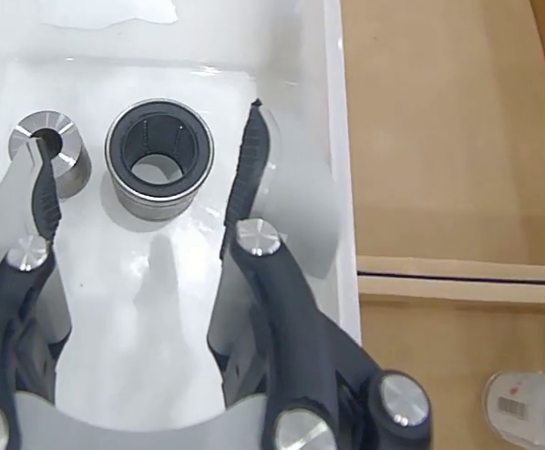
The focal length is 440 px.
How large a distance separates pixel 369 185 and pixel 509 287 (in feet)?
0.312

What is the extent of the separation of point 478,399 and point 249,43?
0.810 feet

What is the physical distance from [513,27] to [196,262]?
0.963 ft

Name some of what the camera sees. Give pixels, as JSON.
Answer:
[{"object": "bearing", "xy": [159, 157]}, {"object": "bush", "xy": [53, 148]}]

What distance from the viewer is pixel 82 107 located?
257 millimetres

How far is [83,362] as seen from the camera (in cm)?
24.2

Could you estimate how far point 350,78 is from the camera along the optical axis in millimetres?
305

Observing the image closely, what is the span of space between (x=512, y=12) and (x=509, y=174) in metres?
0.131

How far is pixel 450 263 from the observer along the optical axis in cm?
22.9

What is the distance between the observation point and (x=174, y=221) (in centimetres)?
26.5

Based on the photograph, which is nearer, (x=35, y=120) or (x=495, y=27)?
(x=35, y=120)

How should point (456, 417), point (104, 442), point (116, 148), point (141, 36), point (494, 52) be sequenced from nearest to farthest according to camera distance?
1. point (104, 442)
2. point (116, 148)
3. point (141, 36)
4. point (456, 417)
5. point (494, 52)

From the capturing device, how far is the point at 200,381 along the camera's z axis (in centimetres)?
25.9

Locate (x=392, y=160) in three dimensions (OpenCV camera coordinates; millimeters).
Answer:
(76, -42, 304)

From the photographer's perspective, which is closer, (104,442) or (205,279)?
(104,442)

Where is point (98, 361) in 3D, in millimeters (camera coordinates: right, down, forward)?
(-97, 77, 244)

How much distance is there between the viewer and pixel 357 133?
11.81 inches

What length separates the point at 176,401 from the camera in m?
0.254
